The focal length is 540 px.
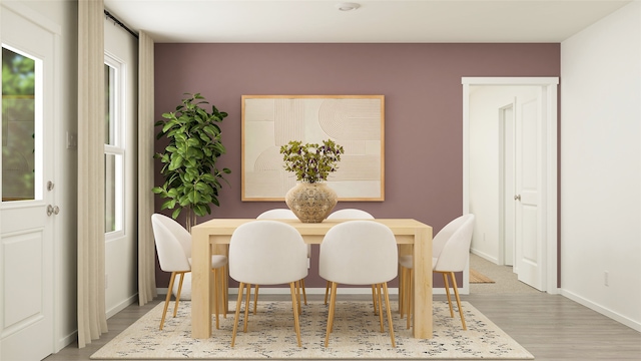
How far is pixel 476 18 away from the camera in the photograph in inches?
180

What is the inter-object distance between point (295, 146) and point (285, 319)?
1.38 m

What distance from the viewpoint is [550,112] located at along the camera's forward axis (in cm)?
538

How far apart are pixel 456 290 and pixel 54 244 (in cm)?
275

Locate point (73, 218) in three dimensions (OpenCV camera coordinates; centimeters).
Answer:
(-169, 26, 369)

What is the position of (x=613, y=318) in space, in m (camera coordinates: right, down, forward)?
(2.36, 1.11, 4.33)

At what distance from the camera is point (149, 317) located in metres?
4.29

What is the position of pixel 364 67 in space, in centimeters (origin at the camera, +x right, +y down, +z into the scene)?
(44, -113, 537)

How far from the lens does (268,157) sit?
5.33 metres

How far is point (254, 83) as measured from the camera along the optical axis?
211 inches

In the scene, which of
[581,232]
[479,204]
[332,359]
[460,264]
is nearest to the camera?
[332,359]

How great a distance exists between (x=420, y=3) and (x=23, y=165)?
3011 mm

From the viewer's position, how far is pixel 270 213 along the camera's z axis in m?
4.68

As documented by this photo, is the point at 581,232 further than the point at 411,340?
Yes

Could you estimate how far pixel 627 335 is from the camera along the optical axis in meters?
3.87

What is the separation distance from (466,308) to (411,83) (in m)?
2.22

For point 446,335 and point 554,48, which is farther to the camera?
point 554,48

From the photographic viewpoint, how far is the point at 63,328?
11.7ft

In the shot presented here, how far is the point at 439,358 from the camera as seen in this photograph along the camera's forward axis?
10.6 ft

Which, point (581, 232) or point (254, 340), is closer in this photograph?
point (254, 340)

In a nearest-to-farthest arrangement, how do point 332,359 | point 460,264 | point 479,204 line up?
point 332,359 < point 460,264 < point 479,204

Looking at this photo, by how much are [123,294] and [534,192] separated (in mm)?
4309

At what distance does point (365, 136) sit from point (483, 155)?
11.0ft
